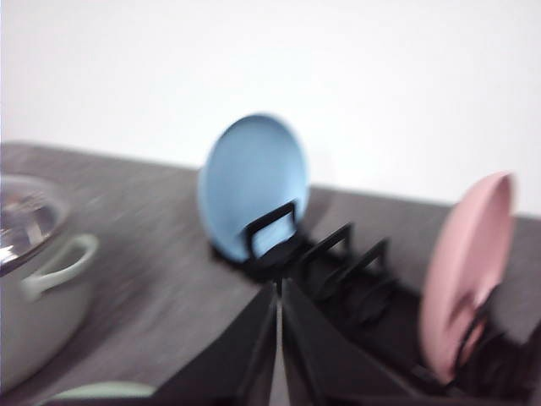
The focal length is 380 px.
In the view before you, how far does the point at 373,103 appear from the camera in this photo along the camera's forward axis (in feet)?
2.221

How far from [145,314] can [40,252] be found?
0.156 m

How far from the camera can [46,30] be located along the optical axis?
81.3 centimetres

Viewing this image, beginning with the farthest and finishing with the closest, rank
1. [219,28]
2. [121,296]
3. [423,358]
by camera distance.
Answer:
1. [219,28]
2. [121,296]
3. [423,358]

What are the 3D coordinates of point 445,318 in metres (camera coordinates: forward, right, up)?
(0.294, 0.128, -0.089)

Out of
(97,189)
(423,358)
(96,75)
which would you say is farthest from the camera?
(96,75)

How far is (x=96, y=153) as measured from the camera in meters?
0.907

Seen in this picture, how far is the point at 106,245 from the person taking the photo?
58.5 centimetres

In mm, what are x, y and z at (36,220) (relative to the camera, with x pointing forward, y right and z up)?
(446, -280, -21)

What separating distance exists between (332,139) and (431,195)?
21.4cm

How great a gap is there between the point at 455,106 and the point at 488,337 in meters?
0.388

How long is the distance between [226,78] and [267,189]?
0.293m

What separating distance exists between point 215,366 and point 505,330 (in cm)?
43.5

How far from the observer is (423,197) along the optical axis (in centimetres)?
73.0

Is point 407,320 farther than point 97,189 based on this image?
No

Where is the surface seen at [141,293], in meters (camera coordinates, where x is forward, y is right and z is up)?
(0.493, -0.175, -0.118)

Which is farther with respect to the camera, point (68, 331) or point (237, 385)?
point (68, 331)

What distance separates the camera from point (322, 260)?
0.553m

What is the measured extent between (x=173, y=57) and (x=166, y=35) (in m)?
0.041

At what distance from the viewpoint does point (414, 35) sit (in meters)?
0.609

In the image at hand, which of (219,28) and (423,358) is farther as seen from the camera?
(219,28)

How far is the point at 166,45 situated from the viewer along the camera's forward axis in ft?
2.451

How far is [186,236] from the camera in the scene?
61.4cm
